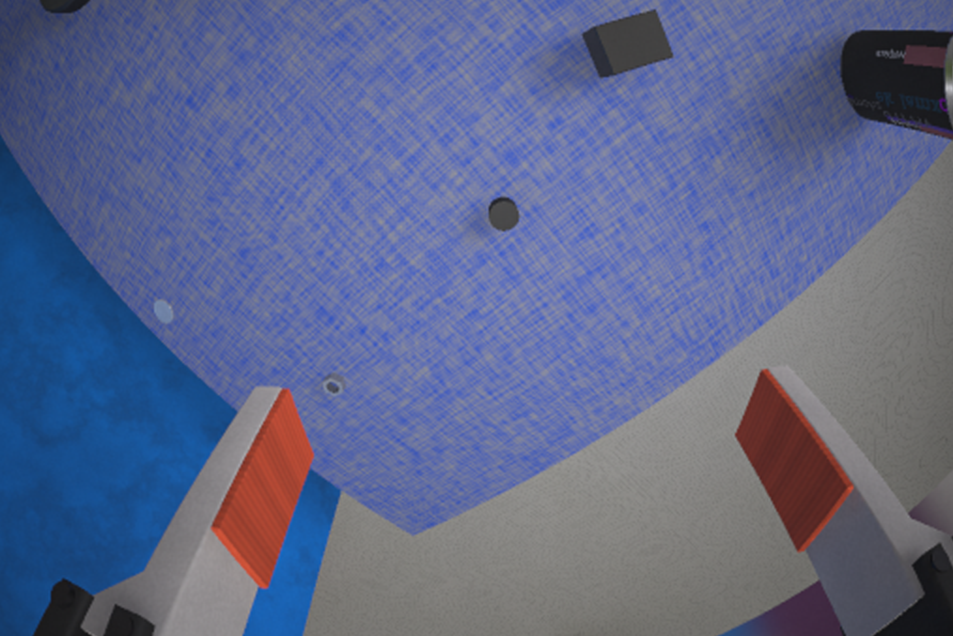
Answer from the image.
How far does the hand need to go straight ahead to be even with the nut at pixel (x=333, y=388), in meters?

0.192

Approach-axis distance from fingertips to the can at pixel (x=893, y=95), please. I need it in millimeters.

146

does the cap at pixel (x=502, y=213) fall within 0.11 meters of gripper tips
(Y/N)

N

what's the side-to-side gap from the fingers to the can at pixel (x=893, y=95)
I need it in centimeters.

right: 26.5

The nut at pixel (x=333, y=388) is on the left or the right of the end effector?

left

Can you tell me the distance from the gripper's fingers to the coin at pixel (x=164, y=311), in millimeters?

350

